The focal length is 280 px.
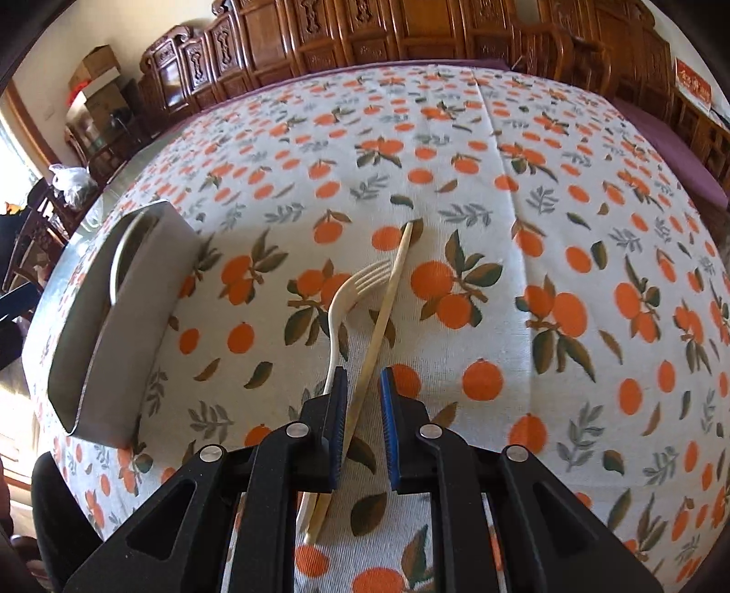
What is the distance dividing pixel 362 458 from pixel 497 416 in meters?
0.066

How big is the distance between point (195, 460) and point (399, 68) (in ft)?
2.003

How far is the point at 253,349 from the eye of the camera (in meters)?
0.159

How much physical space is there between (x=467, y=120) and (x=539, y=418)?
11.49 inches

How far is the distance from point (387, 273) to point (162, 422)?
183 millimetres

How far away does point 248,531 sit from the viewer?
0.041m

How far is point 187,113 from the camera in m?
1.103

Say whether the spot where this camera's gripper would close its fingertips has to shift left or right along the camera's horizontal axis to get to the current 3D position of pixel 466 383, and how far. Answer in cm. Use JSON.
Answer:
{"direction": "right", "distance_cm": 4.9}

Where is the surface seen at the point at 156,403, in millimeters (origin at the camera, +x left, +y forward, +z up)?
(150, 154, -69)

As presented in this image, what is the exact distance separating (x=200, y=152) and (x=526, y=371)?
1.705 feet

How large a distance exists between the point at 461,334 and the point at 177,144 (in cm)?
69.3

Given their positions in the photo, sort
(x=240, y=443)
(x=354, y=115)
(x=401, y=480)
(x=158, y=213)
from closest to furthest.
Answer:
(x=401, y=480) → (x=240, y=443) → (x=158, y=213) → (x=354, y=115)

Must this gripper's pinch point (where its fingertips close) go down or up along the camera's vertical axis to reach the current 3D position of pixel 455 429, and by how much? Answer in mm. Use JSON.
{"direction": "down", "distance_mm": 20}

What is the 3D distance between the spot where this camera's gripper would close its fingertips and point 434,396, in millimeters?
33

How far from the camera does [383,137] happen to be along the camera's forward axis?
0.803 ft

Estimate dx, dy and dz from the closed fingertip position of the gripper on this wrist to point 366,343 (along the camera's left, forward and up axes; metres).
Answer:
(-0.001, 0.018, 0.018)

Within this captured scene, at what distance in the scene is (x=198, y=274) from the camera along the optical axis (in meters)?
0.203

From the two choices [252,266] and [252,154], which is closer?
[252,266]

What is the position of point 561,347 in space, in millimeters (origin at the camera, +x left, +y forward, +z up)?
(-106, 122, -21)

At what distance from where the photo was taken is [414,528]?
0.097 metres

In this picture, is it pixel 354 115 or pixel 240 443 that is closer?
pixel 240 443

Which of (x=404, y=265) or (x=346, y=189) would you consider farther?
(x=346, y=189)

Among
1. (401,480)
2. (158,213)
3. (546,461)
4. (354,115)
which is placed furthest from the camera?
(354,115)

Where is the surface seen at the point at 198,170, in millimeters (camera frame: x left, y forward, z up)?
(236, 317, 196)

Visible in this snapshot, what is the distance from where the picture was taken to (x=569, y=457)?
95mm

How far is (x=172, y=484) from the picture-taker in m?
0.050

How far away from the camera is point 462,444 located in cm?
7.1
